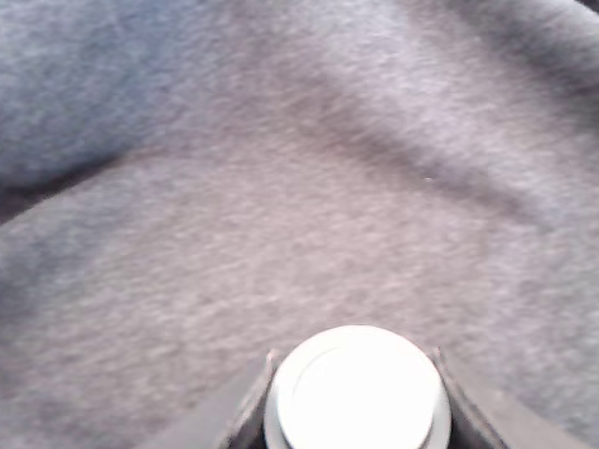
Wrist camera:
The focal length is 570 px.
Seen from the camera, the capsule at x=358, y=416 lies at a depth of 10 centimeters.
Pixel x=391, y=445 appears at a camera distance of 10 centimeters.
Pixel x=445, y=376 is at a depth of 11 centimeters.
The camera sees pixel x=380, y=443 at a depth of 10 centimeters.
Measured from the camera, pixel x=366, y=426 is 10 centimeters away.
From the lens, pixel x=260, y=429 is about 11 centimeters away.
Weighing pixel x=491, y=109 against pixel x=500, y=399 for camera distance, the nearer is pixel x=500, y=399.
